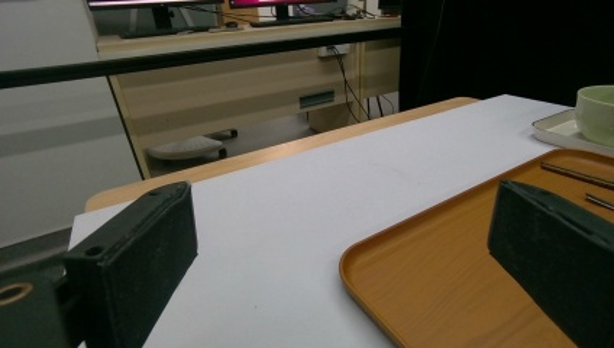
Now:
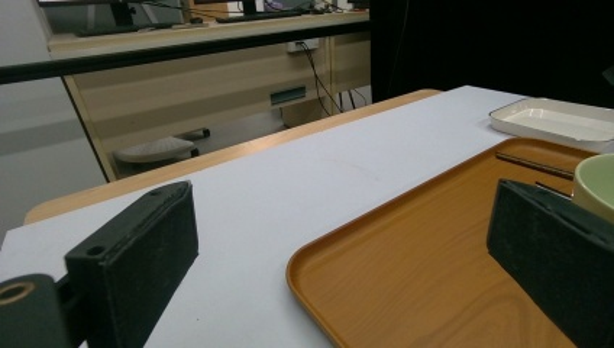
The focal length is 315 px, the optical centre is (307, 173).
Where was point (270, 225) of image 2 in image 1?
[317, 223]
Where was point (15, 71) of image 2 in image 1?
[69, 70]
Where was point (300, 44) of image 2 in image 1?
[331, 48]
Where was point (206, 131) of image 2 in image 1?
[234, 131]
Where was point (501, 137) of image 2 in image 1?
[546, 147]
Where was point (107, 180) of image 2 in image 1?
[142, 175]
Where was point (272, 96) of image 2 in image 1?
[302, 99]
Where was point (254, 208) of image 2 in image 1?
[300, 206]
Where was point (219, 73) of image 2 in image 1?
[251, 75]
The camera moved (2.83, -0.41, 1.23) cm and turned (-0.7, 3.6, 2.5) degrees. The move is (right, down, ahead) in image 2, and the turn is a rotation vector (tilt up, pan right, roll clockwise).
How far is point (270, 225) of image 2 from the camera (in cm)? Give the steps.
In image 1: (317, 223)
Lens distortion: small
With the camera's turn undone = (317, 223) rotated by (0.7, -3.6, -2.5) degrees = (299, 219)
Shift in x = 299 - 270 = 29 px
Pixels from centre = 299 - 307 = -8 px
Depth = (focal length * move right - pixels from centre * move ahead) / shift = (315 * 2.83 - (-8) * 1.23) / 29 = (891.45 - (-9.84)) / 29 = 901.29 / 29 = 31.1 cm
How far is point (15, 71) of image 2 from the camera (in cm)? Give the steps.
In image 1: (69, 70)
Lens distortion: small
With the camera's turn undone = (69, 70) rotated by (0.7, -3.6, -2.5) degrees = (31, 72)
Shift in x = 31 - 15 = 16 px
Pixels from centre = 31 - 307 = -276 px
Depth = (focal length * move right - pixels from centre * move ahead) / shift = (315 * 2.83 - (-276) * 1.23) / 16 = (891.45 - (-339.48)) / 16 = 1230.93 / 16 = 76.9 cm
